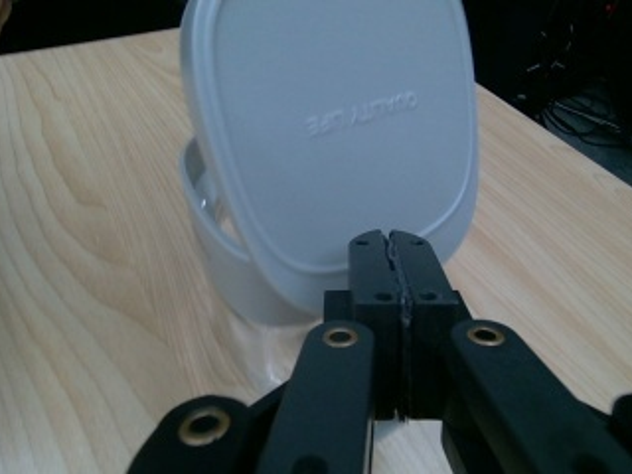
Operator: Give me the depth of the spot at (500, 157).
Robot: 333 mm.
Operator: distance camera the spot at (627, 145)
Robot: 1489 mm.
Operator: For this image, determine the depth of the spot at (395, 403).
Robot: 76 mm.
Operator: Which has the larger distance to the camera, the spot at (95, 74) or the spot at (366, 313)?
Robot: The spot at (95, 74).
Operator: Is the spot at (257, 380) nearer to the point the photo was taken from than the spot at (504, 356)? (yes/no)
Robot: No.
Operator: The spot at (627, 145) to the spot at (366, 313), how far?
Robot: 1849 mm.
